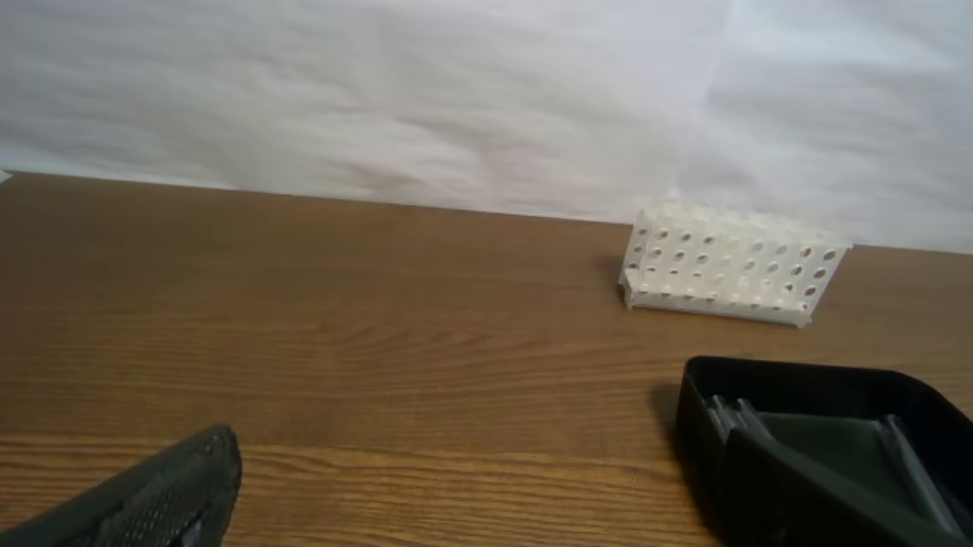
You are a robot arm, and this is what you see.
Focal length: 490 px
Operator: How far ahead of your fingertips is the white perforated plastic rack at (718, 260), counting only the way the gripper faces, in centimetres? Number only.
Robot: 36.2
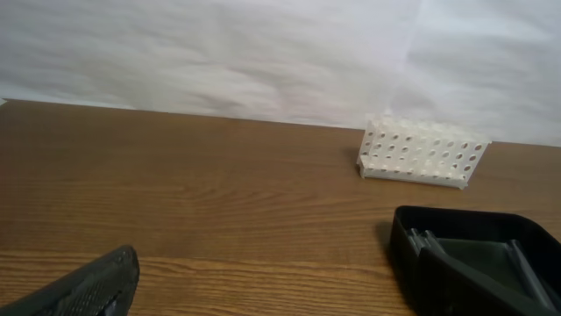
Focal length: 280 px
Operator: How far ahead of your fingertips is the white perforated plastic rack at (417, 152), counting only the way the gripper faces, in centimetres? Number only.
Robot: 36.3
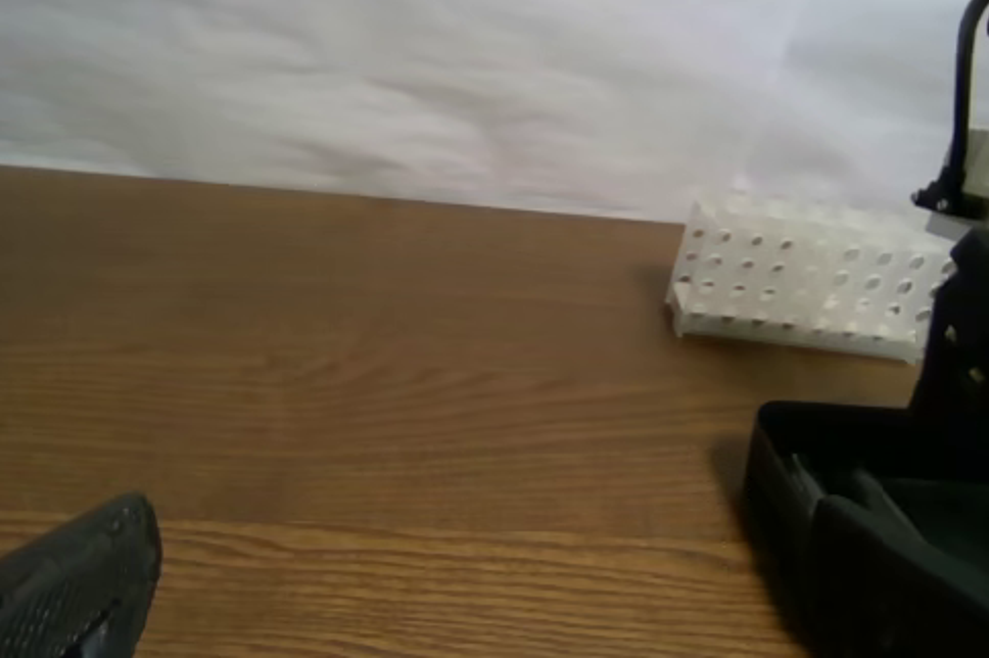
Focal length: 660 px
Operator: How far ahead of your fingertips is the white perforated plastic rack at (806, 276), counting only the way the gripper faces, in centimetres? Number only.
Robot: 36.3
